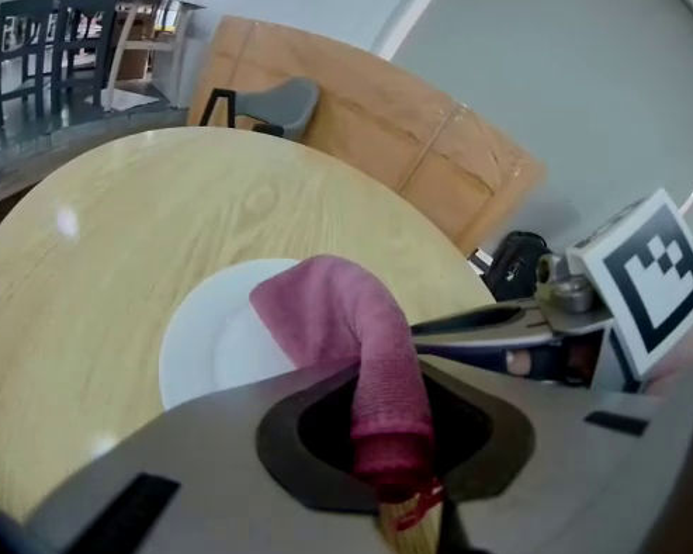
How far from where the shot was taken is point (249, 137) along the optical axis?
29.6 cm

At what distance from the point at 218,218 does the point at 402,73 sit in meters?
0.856

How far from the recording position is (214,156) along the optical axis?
0.232 metres

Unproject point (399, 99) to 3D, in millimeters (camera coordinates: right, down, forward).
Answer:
(180, -675, 617)

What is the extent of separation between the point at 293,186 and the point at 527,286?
1131mm

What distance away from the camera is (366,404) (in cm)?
7.2

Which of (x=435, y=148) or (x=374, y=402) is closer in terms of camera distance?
(x=374, y=402)

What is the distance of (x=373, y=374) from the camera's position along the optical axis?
7.9 centimetres

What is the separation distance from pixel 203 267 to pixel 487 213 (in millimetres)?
868

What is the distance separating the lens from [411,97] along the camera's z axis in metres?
0.594

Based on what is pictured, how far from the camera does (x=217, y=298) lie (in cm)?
13.8

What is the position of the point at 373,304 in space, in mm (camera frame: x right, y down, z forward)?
(14, 15, 112)

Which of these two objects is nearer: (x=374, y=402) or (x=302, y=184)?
(x=374, y=402)

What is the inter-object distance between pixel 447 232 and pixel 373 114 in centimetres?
58.6

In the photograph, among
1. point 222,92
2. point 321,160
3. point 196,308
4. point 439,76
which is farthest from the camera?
point 222,92

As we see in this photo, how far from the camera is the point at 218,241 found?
0.565ft

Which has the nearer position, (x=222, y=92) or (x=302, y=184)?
(x=302, y=184)

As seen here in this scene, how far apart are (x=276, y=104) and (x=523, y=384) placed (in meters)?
1.216

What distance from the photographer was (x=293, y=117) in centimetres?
78.6

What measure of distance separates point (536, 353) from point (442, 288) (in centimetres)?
18.8

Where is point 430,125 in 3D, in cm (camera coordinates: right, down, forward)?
(29.8, -56.1, 61.9)

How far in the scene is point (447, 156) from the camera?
0.650 meters

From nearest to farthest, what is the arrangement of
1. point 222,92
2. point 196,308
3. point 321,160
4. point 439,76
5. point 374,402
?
point 374,402
point 196,308
point 321,160
point 439,76
point 222,92
